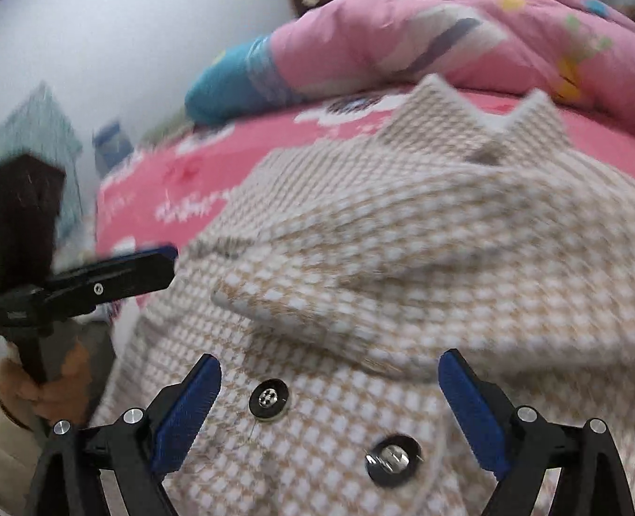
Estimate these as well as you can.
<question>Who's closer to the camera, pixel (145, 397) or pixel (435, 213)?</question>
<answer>pixel (435, 213)</answer>
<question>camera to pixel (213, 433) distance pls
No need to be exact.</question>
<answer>~0.16 m</answer>
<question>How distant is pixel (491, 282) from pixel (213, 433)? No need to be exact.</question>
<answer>~0.20 m</answer>
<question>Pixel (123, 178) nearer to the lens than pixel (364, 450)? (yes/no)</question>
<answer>no</answer>
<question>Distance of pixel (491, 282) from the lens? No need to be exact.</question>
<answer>~0.14 m</answer>
